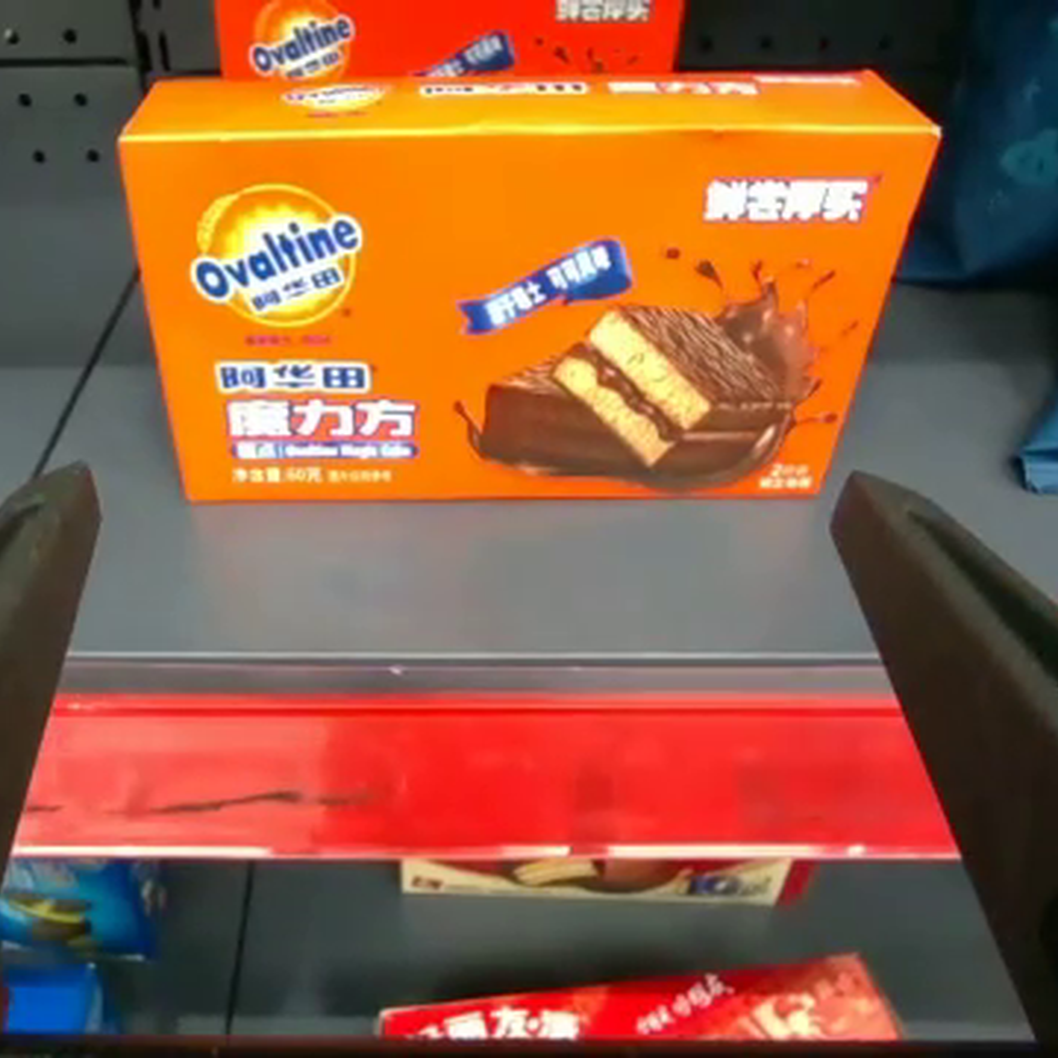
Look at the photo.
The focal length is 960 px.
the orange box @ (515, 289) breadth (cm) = 10.8
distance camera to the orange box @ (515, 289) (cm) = 23.8
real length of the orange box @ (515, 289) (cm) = 18.4
